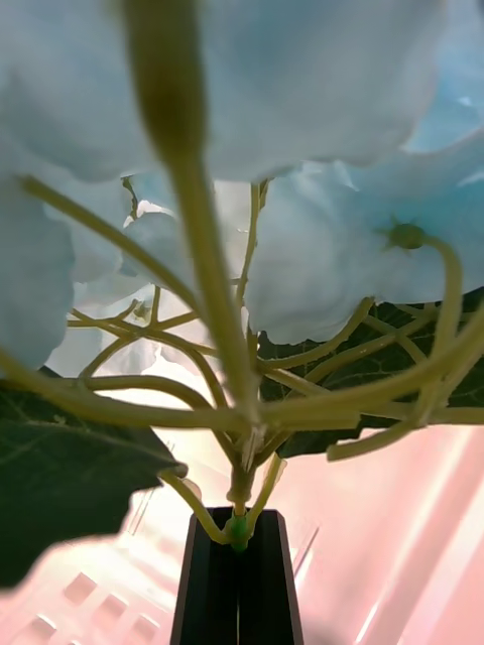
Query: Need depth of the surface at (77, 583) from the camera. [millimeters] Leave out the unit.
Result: 255
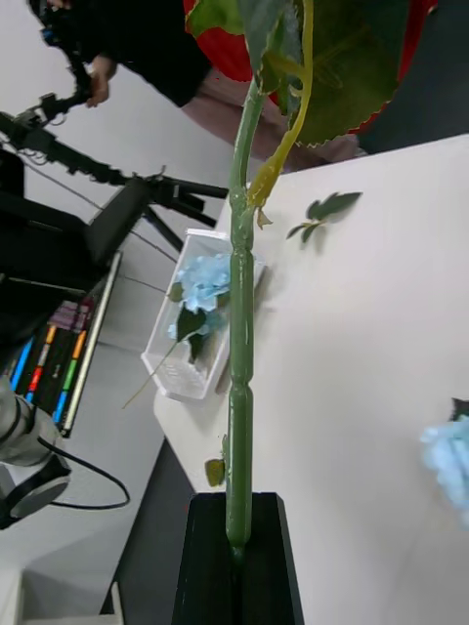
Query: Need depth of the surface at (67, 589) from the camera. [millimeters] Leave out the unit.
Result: 2814
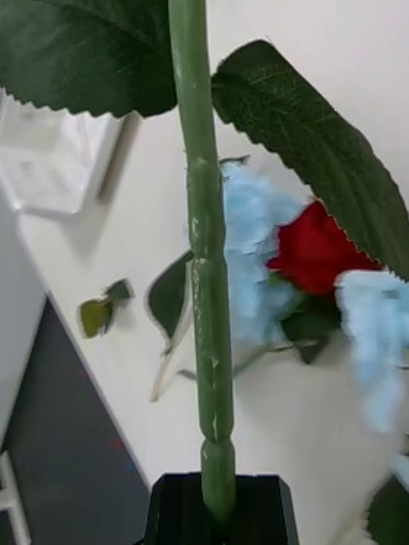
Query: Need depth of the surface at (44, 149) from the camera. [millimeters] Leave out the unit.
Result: 995
